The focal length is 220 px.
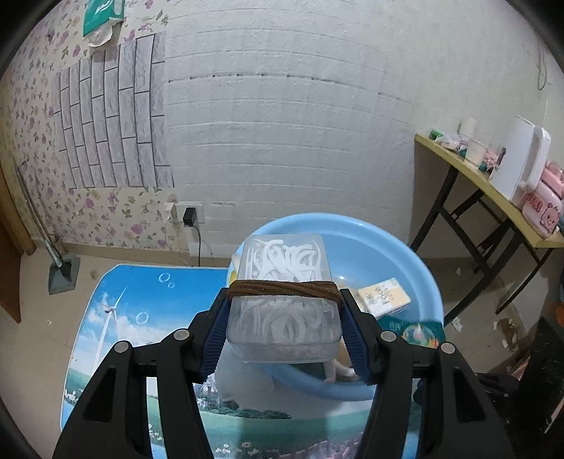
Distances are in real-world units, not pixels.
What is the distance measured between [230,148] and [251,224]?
32.5cm

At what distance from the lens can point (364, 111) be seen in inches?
23.23

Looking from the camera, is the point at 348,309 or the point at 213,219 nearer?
the point at 348,309

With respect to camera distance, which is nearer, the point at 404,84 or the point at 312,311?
the point at 312,311

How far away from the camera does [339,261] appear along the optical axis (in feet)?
1.08

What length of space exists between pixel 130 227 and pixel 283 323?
1059 mm

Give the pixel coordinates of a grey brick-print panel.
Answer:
(109,117)

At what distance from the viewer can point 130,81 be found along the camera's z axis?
441 millimetres

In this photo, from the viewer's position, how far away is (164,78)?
0.47 m

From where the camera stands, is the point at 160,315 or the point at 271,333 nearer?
the point at 271,333

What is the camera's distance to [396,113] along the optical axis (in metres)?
0.58

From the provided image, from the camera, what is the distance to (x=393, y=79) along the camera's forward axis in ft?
1.65

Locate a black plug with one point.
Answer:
(190,216)

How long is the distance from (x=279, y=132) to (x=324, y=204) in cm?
33.5

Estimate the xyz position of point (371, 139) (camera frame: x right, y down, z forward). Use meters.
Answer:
(0.307, -0.336, 0.656)

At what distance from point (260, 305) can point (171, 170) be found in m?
0.77

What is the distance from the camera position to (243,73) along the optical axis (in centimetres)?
50.1

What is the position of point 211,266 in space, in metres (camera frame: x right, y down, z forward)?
(-0.346, 0.146, 1.003)

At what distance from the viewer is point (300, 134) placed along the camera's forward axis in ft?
2.12
